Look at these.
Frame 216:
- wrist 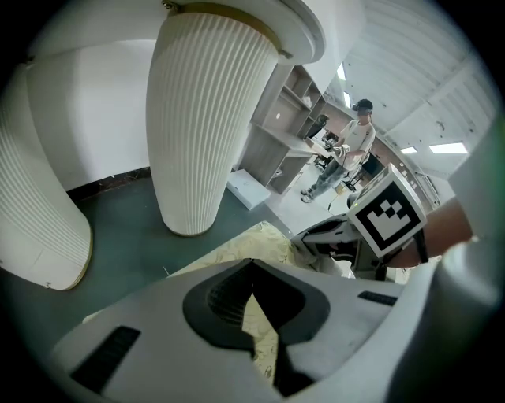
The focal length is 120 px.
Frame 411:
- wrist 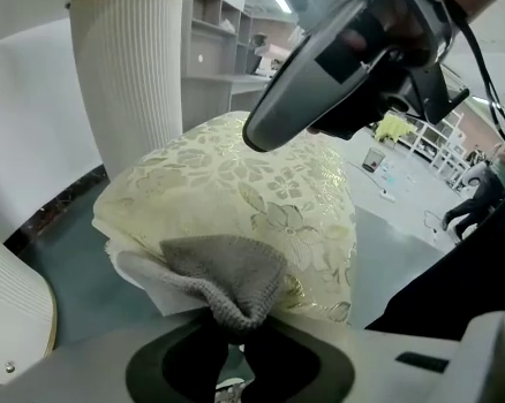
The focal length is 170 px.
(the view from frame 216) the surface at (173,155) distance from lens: 243 mm
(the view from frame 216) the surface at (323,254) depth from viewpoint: 165 mm
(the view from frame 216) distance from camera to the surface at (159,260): 412 mm
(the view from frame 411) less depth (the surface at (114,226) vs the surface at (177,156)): the surface at (114,226)
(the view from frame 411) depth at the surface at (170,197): 135 mm
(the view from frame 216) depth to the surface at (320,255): 172 mm
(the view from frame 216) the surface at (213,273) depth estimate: 78 mm
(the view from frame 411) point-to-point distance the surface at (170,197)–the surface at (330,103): 130 mm
